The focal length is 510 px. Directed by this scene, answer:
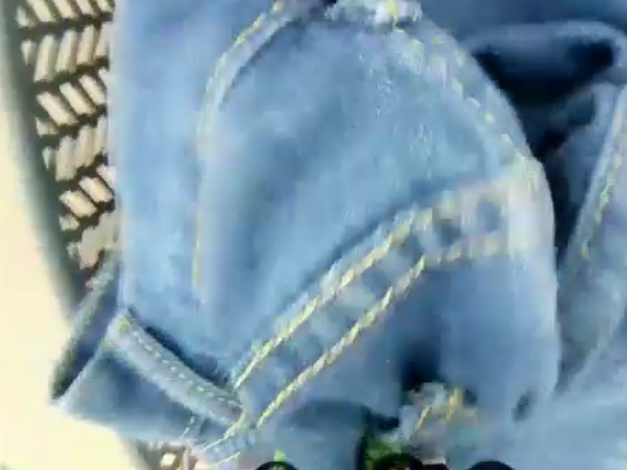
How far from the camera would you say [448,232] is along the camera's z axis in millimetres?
97

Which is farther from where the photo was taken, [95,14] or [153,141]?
[95,14]

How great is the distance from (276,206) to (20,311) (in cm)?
34.4

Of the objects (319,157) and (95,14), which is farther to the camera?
(95,14)

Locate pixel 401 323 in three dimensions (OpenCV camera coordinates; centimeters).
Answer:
(1.8, 1.8, 10.3)

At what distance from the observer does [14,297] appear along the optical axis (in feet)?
1.145

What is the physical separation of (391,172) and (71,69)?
0.123 meters

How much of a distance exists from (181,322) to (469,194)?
7.0 centimetres

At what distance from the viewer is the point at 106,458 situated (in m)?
0.427

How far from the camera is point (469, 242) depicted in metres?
0.098

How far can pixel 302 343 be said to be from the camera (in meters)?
0.100

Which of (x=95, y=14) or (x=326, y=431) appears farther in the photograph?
(x=95, y=14)

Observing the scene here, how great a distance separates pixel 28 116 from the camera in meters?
0.142

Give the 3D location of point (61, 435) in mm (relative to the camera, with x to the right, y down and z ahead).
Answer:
(-245, 183, 423)

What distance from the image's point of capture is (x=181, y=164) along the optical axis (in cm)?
10.5

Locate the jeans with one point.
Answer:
(393, 185)

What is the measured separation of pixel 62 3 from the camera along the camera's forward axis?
0.144 meters
